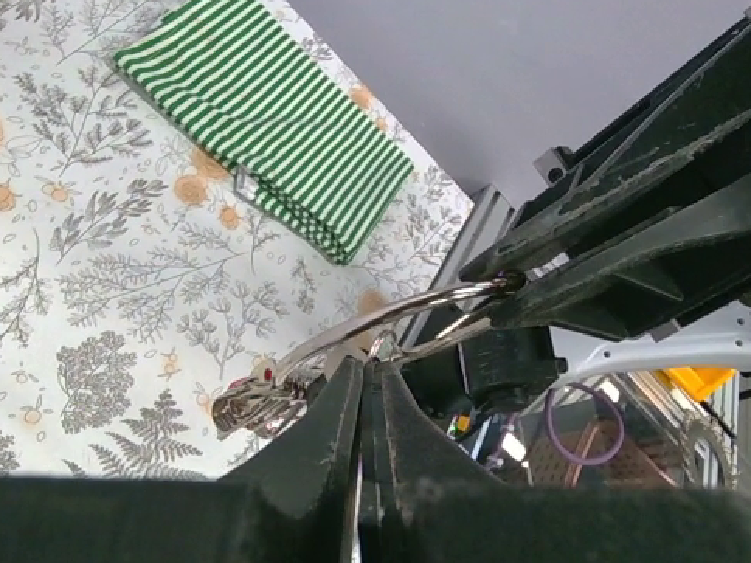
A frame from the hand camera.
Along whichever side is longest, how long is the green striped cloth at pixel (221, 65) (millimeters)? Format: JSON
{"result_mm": 268}
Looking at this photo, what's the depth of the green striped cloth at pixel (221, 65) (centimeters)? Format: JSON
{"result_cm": 56.1}
